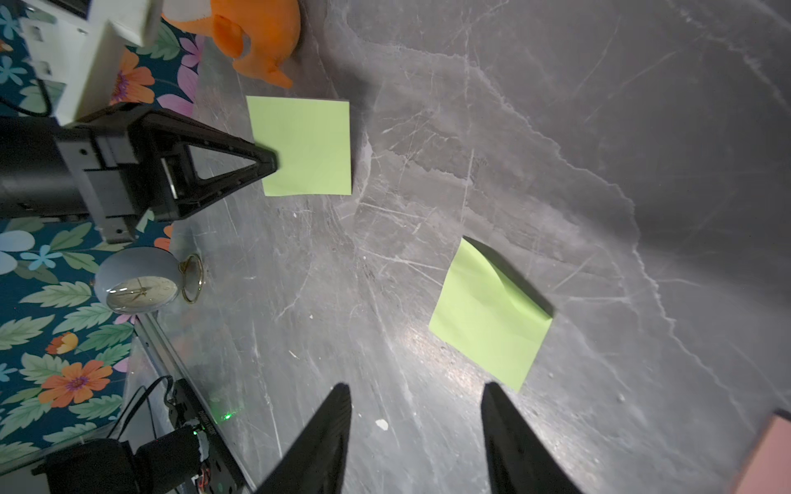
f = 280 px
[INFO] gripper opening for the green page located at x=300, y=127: 7.0 cm
